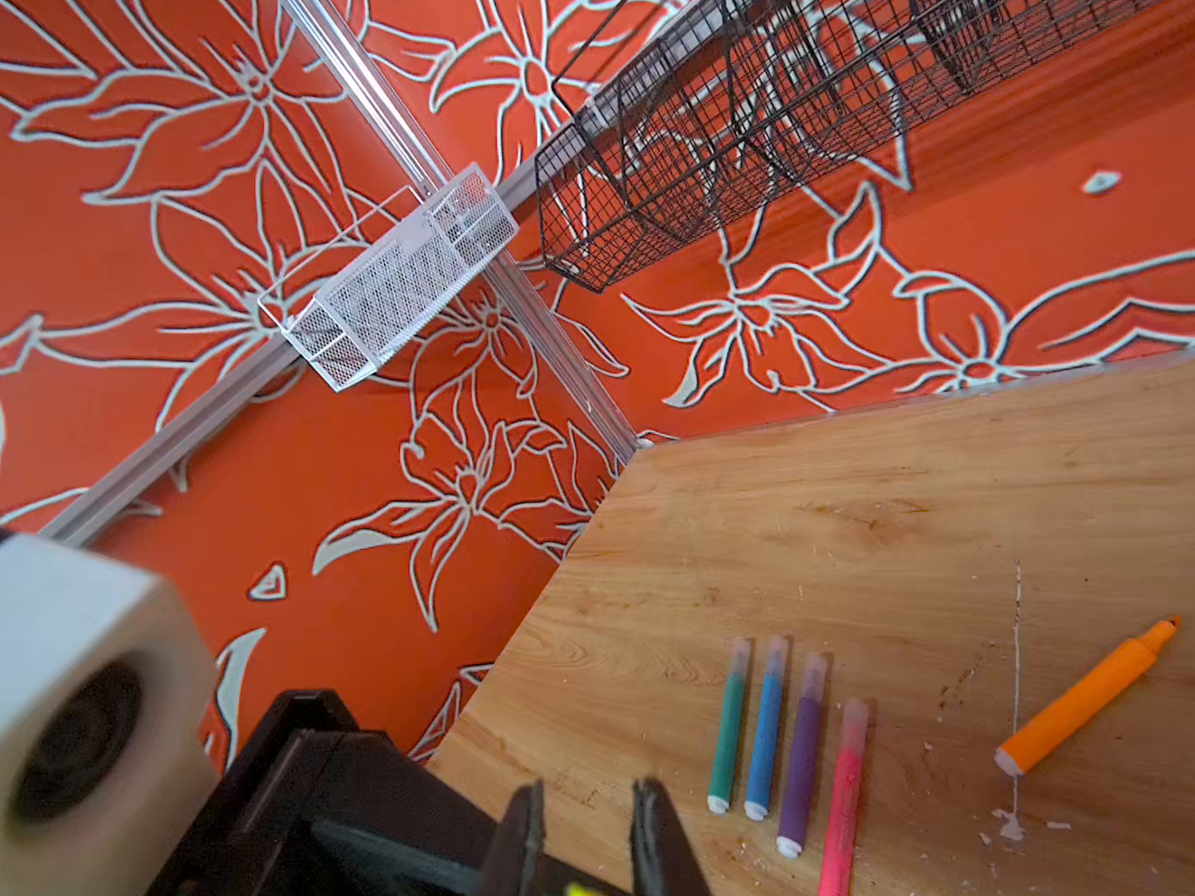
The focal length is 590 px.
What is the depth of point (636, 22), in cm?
52.2
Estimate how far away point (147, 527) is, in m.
0.582
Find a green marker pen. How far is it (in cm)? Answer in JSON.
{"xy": [723, 780], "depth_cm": 42.3}
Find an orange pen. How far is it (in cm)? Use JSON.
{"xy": [1129, 660], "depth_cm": 31.9}
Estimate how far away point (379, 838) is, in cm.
12.0
